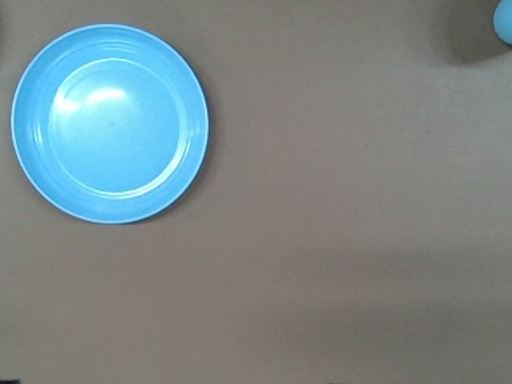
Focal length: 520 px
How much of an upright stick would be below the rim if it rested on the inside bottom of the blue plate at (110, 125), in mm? 14 millimeters
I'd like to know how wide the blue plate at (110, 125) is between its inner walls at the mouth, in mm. 189 millimeters
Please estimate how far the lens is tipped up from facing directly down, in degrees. 7°
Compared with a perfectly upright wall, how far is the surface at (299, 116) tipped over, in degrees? 90°
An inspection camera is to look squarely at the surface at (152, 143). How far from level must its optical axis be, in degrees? 89°
